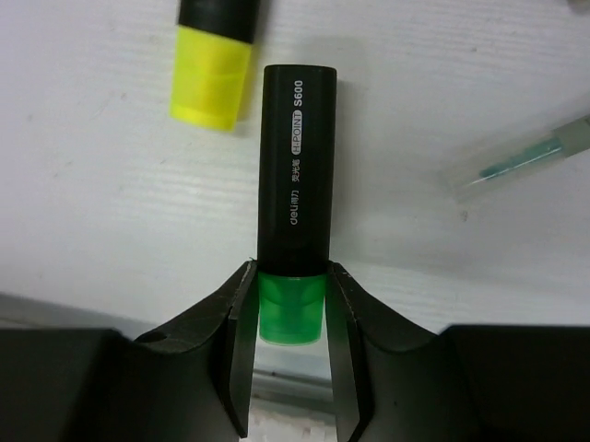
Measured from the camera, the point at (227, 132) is fifteen centimetres away.
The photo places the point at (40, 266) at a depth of twenty centimetres.
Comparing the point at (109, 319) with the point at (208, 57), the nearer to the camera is the point at (208, 57).
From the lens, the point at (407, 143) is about fourteen centimetres away.
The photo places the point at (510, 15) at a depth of twelve centimetres.
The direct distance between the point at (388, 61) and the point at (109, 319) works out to nineteen centimetres.
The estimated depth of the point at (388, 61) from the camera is thirteen centimetres.
